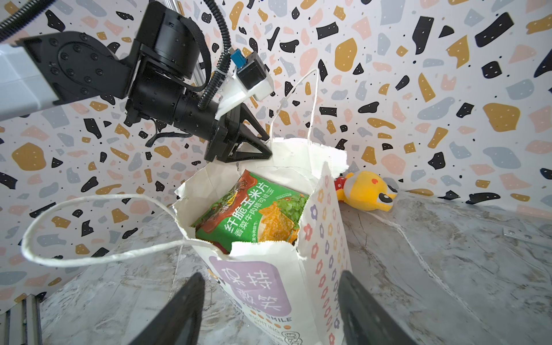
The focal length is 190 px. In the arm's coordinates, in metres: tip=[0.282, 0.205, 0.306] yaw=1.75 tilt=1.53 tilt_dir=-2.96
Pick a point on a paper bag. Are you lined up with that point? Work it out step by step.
Paper bag: at (259, 287)
Spot straight below the gripper: below the image
Error right in the image ≈ -0.022 m
Error up in the image ≈ 0.037 m
Image right, in the arm's axes = (cos(yaw), sin(yaw)) = (cos(1.75), sin(1.75)) = (-0.178, 0.984)
Image up, in the arm's axes = (-sin(yaw), cos(yaw)) = (-0.984, -0.178)
Move = error right × image right + error up × image up = -0.022 × (-0.178, 0.984) + 0.037 × (-0.984, -0.178) = (-0.032, -0.028) m
Target = tip + move = (0.282, 0.205) + (-0.032, -0.028) = (0.250, 0.177) m
Length of the move = √((-0.032)² + (-0.028)²) = 0.043 m
Lined up (within 0.02 m)? 0.043 ≥ 0.02, so no
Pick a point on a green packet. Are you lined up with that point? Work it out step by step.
Green packet: at (254, 215)
Spot straight below the gripper: below the image
Error right in the image ≈ -0.035 m
Error up in the image ≈ 0.132 m
Image right, in the arm's axes = (cos(yaw), sin(yaw)) = (cos(1.75), sin(1.75)) = (-0.178, 0.984)
Image up, in the arm's axes = (-sin(yaw), cos(yaw)) = (-0.984, -0.178)
Move = error right × image right + error up × image up = -0.035 × (-0.178, 0.984) + 0.132 × (-0.984, -0.178) = (-0.124, -0.058) m
Target = tip + move = (0.282, 0.205) + (-0.124, -0.058) = (0.158, 0.147) m
Length of the move = √((-0.124)² + (-0.058)²) = 0.137 m
Lined up (within 0.02 m)? 0.137 ≥ 0.02, so no
